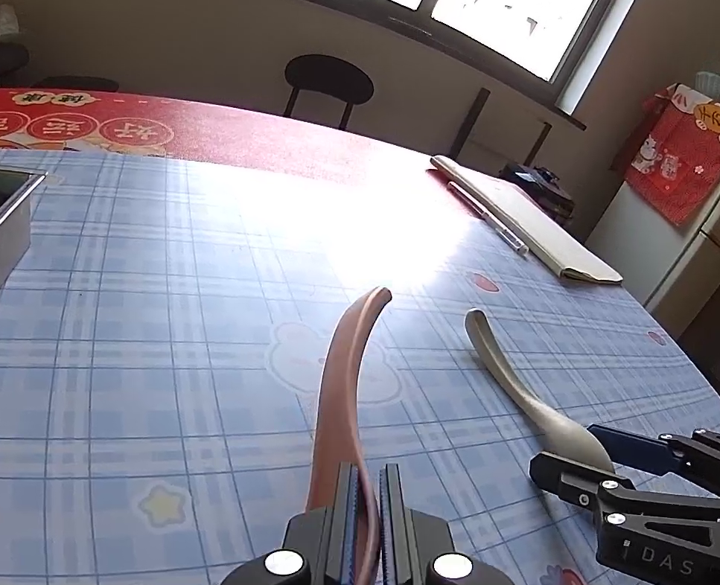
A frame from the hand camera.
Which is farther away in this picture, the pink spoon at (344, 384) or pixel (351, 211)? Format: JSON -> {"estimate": "pixel (351, 211)"}
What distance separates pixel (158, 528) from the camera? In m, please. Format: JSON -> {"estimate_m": 0.119}
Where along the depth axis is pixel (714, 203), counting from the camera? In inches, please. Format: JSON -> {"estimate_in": 51.7}
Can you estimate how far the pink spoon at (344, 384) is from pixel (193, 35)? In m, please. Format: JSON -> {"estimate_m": 1.192}
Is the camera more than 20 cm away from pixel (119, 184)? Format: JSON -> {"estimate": true}
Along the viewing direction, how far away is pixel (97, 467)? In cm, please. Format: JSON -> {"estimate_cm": 12.7}
